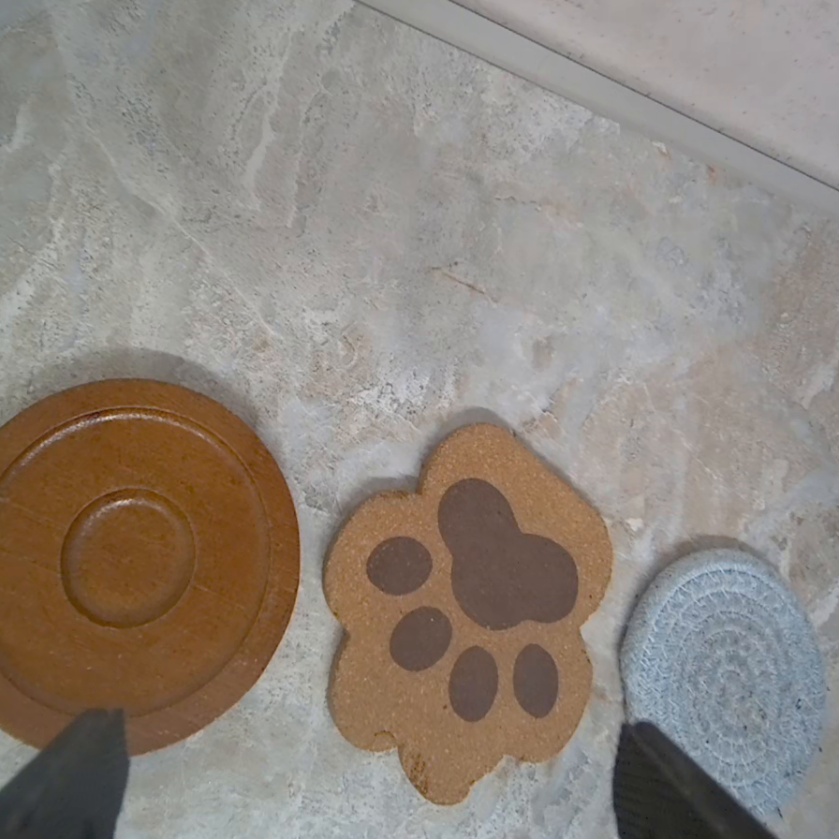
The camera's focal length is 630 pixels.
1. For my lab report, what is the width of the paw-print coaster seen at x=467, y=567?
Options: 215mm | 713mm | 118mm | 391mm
118mm
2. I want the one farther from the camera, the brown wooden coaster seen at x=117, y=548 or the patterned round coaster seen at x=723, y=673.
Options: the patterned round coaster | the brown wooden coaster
the patterned round coaster
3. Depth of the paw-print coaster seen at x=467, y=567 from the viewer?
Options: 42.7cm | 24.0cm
24.0cm
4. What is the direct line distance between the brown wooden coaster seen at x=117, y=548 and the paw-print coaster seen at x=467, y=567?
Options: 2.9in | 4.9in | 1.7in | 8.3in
4.9in
